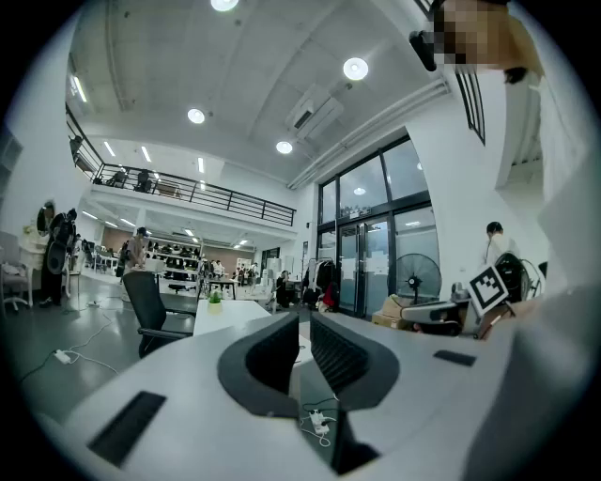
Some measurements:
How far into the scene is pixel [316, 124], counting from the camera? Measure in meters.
3.42 metres

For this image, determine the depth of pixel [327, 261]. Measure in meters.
3.79 metres

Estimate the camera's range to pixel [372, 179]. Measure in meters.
3.48 metres

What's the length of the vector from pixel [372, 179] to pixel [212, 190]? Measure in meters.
5.38 metres

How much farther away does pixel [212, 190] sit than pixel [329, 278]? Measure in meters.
0.89 metres

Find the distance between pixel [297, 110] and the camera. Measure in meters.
3.18 metres

